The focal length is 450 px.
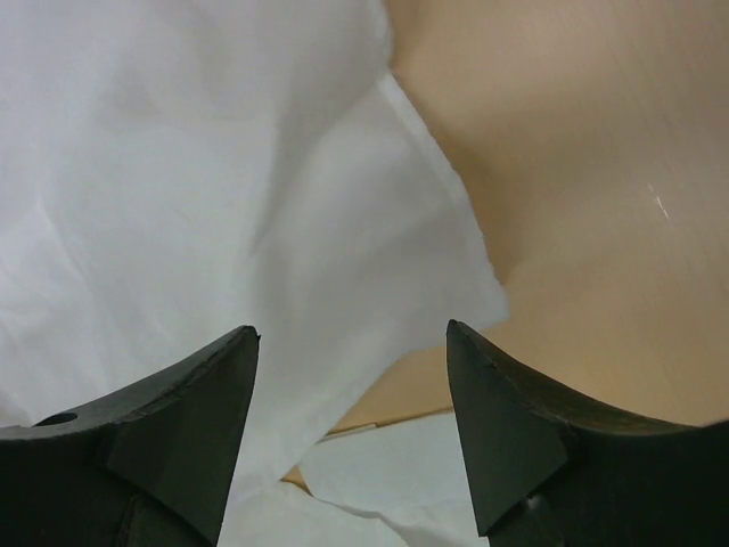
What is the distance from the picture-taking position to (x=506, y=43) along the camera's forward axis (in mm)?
172

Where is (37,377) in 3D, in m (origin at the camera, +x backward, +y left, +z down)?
(-0.309, 0.229, 0.070)

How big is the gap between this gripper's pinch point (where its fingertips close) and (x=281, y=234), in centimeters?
8.7

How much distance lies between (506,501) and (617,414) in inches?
1.11

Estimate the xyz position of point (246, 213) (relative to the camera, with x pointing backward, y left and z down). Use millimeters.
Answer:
(-218, 58, -31)

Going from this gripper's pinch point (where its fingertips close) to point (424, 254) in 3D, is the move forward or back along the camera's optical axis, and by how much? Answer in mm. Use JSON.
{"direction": "forward", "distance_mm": 61}

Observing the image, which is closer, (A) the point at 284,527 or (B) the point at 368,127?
(B) the point at 368,127

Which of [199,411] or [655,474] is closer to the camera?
[655,474]

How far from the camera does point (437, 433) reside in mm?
243

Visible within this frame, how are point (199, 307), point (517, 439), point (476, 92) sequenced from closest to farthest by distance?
point (517, 439) → point (476, 92) → point (199, 307)

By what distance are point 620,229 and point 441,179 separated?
0.077 metres

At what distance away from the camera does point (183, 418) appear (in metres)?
0.090

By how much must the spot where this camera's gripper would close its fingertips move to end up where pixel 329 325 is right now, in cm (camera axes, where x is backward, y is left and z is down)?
(-8.4, 1.4, 0.6)

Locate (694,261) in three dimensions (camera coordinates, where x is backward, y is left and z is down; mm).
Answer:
(-183, -135, -6)

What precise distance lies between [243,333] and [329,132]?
4.03 inches

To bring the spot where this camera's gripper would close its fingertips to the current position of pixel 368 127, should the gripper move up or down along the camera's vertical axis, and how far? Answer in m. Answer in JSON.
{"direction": "up", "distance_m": 0.083}

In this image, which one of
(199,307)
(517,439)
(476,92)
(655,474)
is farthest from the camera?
(199,307)

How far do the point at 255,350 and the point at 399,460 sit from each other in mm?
146

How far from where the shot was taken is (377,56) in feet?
0.599

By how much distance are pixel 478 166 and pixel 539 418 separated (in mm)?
139

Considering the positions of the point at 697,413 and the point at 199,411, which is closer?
the point at 199,411

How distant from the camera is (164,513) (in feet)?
0.267

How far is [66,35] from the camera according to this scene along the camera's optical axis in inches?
8.47

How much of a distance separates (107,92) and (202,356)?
175 mm

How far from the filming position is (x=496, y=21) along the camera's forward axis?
170 mm

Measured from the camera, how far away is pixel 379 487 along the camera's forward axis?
0.874 feet

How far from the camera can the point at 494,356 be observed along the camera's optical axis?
111 millimetres
